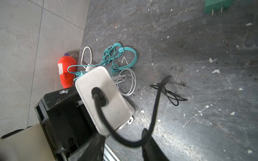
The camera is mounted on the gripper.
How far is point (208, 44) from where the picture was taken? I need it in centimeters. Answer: From the viewpoint of this photo, point (208, 44) is 19.8 centimeters away.
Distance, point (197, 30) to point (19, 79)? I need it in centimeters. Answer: In the real scene, point (197, 30) and point (19, 79) are separated by 75.0 centimeters, point to point.
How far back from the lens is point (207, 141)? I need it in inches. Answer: Relative to the camera, point (207, 141) sits at a depth of 7.6 inches.
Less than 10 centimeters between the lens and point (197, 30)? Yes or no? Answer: no
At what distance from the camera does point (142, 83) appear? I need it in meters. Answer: The range from the camera to point (142, 83) is 0.290 meters.
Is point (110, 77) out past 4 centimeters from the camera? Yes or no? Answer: yes
